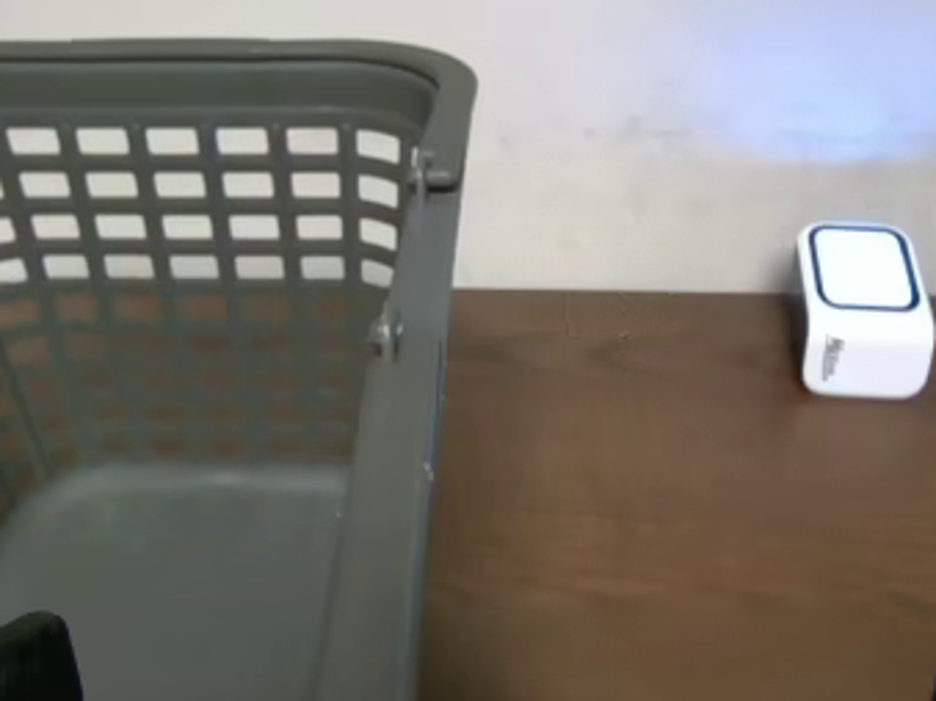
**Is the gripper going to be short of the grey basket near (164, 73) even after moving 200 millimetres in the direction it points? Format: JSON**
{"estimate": true}

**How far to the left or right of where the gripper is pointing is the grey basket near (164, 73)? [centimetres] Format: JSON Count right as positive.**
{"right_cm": -14.7}

